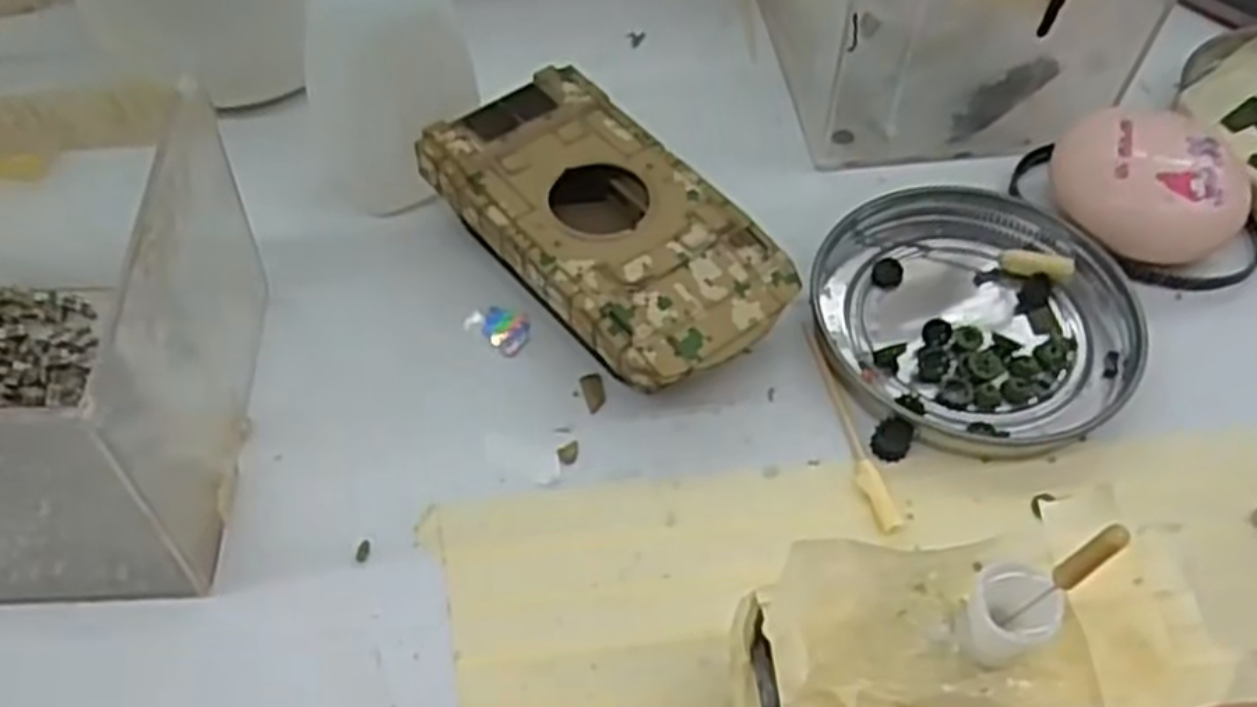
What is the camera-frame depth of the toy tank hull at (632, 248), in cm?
27.0
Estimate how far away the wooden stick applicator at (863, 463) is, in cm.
25.2
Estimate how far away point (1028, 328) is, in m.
0.266
